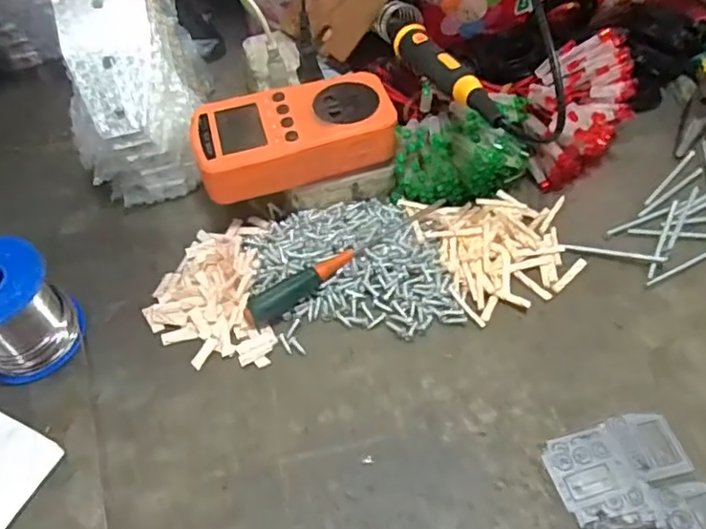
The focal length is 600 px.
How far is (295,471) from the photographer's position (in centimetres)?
31.0

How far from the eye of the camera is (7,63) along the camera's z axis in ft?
1.77

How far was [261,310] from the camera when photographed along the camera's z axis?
0.36m

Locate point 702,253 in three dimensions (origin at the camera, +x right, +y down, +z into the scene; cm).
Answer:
(21.4, -0.7, 38.1)

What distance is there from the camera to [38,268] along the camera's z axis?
0.33m

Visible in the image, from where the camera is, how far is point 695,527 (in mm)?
289

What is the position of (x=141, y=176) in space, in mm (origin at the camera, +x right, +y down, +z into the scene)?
(-148, -62, 417)

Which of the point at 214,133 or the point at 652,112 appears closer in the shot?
the point at 214,133

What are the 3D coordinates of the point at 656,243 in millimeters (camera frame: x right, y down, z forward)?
(189, -13, 386)

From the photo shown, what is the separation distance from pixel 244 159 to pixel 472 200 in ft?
0.52

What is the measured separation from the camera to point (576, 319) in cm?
36.1

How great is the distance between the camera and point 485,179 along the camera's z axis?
412mm

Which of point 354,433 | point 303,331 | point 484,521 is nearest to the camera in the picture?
point 484,521

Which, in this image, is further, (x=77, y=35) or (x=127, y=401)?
(x=77, y=35)

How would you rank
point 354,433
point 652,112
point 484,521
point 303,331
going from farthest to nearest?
point 652,112
point 303,331
point 354,433
point 484,521

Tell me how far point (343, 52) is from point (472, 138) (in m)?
0.13

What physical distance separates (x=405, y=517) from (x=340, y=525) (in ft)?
0.10

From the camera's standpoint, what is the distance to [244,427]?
0.33 meters

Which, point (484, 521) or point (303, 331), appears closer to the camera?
point (484, 521)

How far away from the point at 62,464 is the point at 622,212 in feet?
1.22

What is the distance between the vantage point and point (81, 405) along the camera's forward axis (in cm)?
33.6

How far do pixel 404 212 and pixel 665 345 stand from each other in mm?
172

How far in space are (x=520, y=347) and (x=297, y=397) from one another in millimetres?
131
